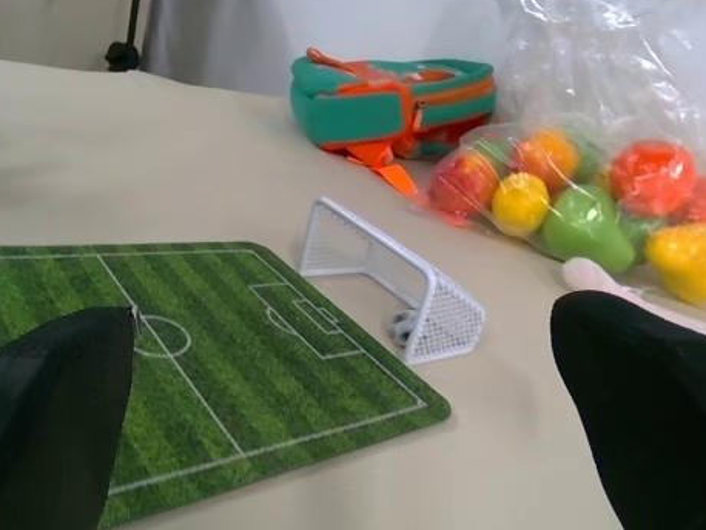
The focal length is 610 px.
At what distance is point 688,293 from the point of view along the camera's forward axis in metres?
0.583

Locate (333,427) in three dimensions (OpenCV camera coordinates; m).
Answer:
(-0.009, 0.072, 0.266)

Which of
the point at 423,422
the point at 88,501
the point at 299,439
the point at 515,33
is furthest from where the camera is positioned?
the point at 515,33

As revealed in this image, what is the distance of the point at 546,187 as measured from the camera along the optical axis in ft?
2.011

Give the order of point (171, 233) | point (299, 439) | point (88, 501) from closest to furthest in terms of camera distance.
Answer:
1. point (88, 501)
2. point (299, 439)
3. point (171, 233)

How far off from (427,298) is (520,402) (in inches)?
3.18

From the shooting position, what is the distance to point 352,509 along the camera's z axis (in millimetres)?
224

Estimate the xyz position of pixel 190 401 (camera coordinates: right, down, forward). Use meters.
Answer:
(-0.069, 0.058, 0.253)

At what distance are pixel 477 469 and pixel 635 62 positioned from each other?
486mm

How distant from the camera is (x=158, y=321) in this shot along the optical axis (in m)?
0.303

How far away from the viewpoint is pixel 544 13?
25.10 inches

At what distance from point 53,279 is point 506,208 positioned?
0.434 meters

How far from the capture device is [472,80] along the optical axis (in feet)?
2.582

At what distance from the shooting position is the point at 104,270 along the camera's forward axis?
334 mm

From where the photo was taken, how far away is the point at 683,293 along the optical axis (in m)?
0.586

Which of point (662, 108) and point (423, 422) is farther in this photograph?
point (662, 108)

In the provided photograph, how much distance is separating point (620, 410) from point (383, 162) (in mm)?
679

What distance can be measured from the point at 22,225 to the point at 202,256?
10.9 centimetres

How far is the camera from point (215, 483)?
21.6 centimetres

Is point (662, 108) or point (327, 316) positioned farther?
point (662, 108)

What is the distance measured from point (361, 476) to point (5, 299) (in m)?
0.187

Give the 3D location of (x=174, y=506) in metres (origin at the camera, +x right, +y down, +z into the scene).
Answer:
(-0.060, 0.082, 0.201)
